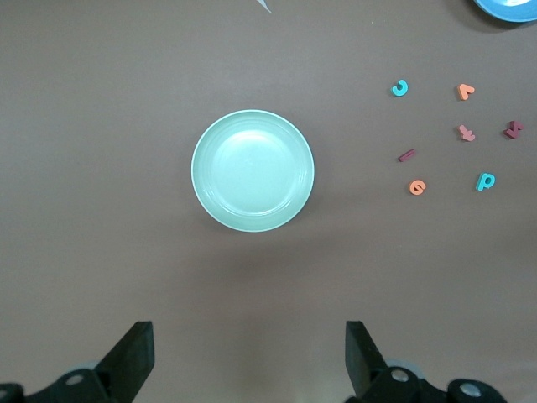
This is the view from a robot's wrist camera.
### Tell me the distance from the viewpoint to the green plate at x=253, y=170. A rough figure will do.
54 centimetres

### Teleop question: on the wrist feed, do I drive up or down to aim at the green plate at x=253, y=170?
up

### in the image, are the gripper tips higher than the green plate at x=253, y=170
no

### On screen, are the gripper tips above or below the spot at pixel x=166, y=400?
above

